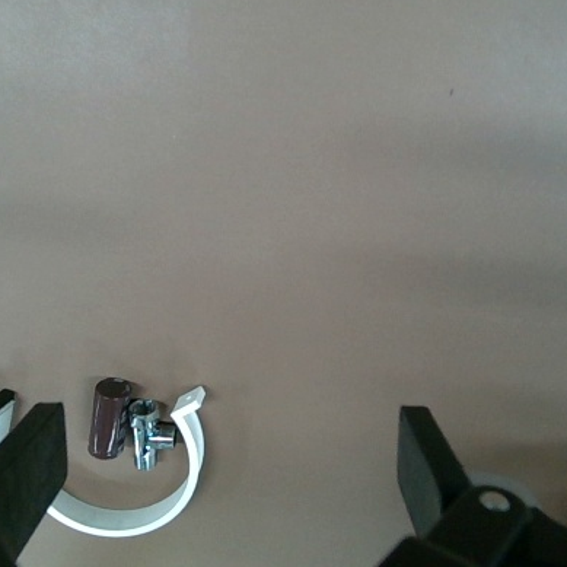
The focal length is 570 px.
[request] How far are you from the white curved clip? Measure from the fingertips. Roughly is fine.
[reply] roughly 16 inches
